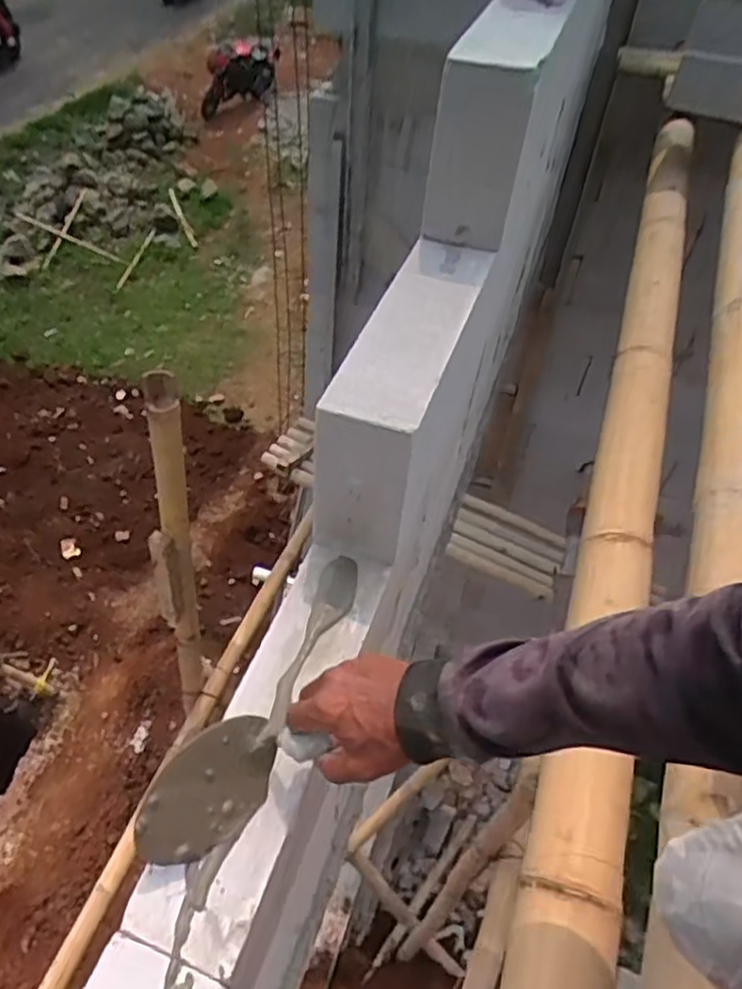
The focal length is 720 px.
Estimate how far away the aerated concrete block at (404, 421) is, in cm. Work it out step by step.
Opposite edges: (470, 248), (341, 552)
True size ≈ 38.4 cm
Apparent size = √((470 − 341)² + (552 − 248)²) = 330 px
Depth = focal length × true size / apparent size = 720 × 38.4 / 330 = 83.8 cm
